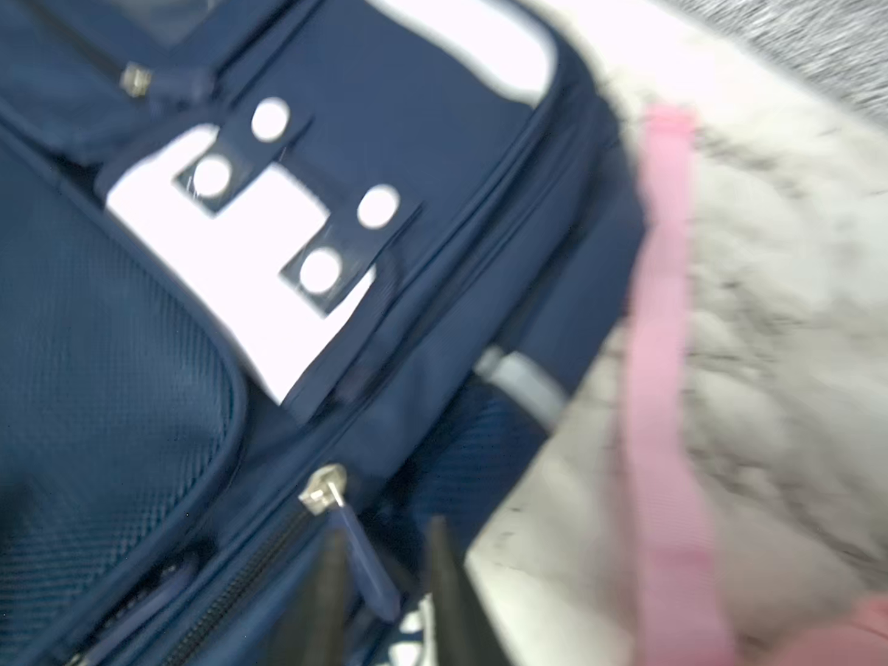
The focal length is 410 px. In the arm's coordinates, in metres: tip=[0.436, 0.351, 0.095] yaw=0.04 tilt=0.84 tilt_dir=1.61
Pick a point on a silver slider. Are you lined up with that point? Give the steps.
Silver slider: pixel (325, 489)
Where the gripper would land if it went straight down: (394, 540)
Offset right in the image ≈ -0.022 m
Offset up in the image ≈ 0.015 m
Image right, in the arm's axes = (cos(yaw), sin(yaw)) = (cos(0.04), sin(0.04)) = (0.999, 0.040)
Image up, in the arm's axes = (-sin(yaw), cos(yaw)) = (-0.040, 0.999)
Move = offset right × image right + offset up × image up = -0.022 × (0.999, 0.040) + 0.015 × (-0.040, 0.999) = (-0.023, 0.014) m
Target = tip + move = (0.436, 0.351) + (-0.023, 0.014) = (0.413, 0.365) m
Distance to move = √((-0.023)² + 0.014²) = 0.027 m
Lined up (within 0.02 m)? 0.027 ≥ 0.02, so no
